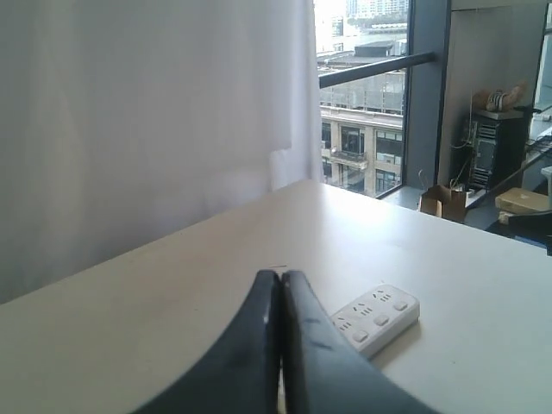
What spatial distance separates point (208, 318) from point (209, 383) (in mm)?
557

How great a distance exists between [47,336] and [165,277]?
187mm

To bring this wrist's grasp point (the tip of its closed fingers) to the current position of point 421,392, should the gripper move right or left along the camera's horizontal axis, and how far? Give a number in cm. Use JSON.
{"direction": "right", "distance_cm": 15.2}

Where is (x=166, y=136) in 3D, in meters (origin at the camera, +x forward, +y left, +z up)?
(0.807, 0.205, 0.097)

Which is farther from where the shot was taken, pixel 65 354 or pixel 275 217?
pixel 275 217

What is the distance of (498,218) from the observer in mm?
2043

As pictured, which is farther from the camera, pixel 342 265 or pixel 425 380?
pixel 342 265

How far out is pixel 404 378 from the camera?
46.8cm

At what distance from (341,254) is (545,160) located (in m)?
2.54

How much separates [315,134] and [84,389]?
0.79m

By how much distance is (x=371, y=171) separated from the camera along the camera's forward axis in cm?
275.1

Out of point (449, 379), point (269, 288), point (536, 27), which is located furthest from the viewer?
point (536, 27)

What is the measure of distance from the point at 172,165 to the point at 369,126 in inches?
79.94

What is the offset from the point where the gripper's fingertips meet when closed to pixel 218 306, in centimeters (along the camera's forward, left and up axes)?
(50.3, 8.3, -14.2)

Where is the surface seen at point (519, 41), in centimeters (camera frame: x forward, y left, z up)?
(271.7, -155.3, 92.5)

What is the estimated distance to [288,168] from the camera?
42.17 inches

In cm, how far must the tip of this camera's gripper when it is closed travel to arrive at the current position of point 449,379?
42.7

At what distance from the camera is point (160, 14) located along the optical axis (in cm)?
73.7

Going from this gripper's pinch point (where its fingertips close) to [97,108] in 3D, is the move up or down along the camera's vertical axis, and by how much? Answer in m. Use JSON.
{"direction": "up", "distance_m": 0.164}

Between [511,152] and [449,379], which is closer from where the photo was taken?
[449,379]

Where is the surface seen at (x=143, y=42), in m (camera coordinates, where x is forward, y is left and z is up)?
(0.729, 0.223, 0.247)

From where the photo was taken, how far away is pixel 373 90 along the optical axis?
8.499 feet

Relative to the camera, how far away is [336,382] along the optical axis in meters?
0.07

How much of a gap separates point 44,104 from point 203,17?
0.32m

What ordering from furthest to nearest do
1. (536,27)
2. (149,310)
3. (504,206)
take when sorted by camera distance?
1. (536,27)
2. (504,206)
3. (149,310)

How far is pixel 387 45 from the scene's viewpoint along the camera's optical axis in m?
2.42

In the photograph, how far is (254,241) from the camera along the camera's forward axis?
31.81 inches
